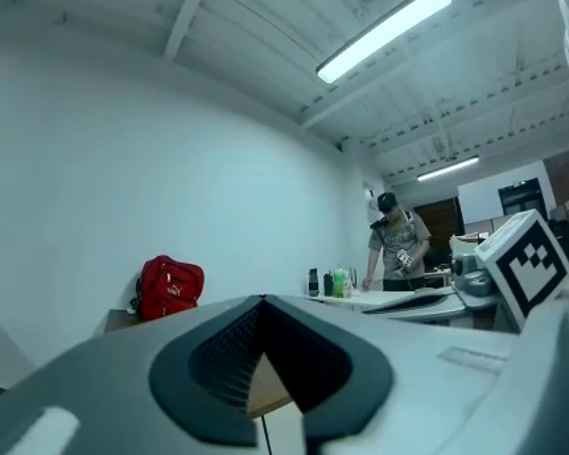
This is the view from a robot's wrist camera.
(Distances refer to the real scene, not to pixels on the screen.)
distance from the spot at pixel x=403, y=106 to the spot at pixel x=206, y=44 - 2.39 metres
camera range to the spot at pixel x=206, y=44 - 1.20 metres
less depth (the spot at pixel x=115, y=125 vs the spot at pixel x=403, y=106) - the spot at pixel x=115, y=125
